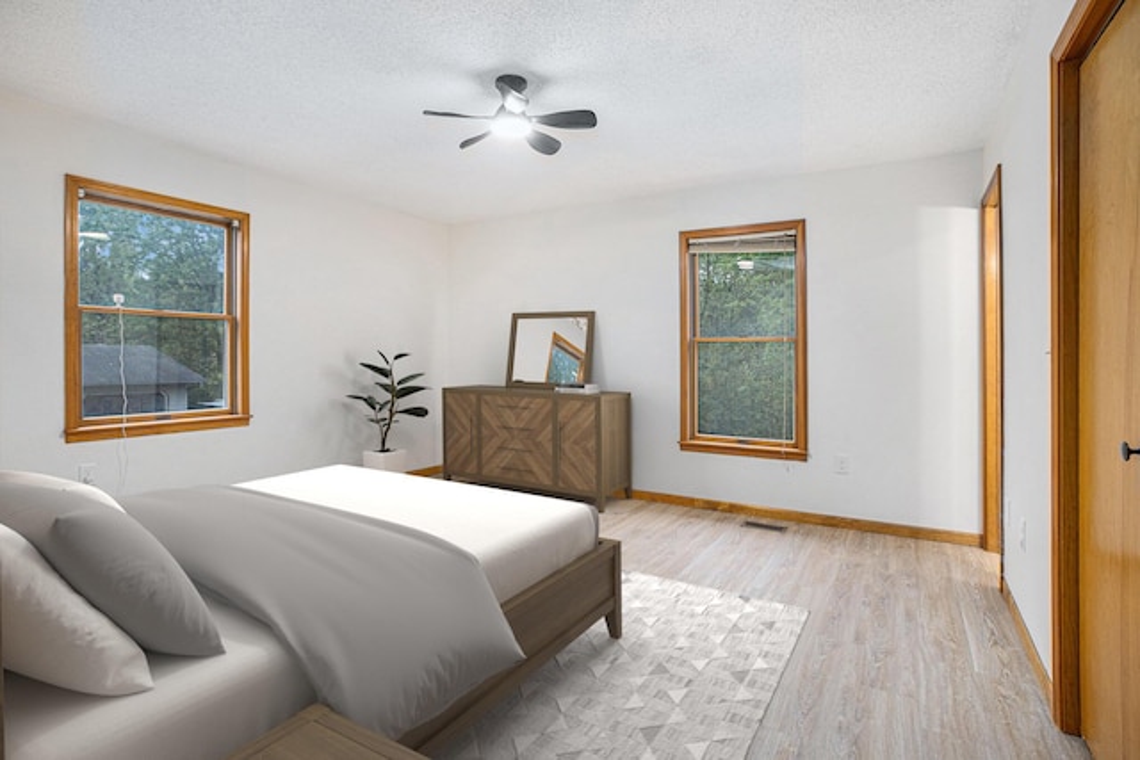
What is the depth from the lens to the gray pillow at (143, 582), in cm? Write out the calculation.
Edge pixels: (63, 514), (207, 657)
Real size parallel to the image plane ≈ 41.1 cm
Size in pixels = sqrt((207 - 63)^2 + (657 - 514)^2) = 203 px
Focal length ≈ 610 px
Distance from the camera = focal length * real size / size in pixels = 610 * 41.1 / 203 = 123.5 cm
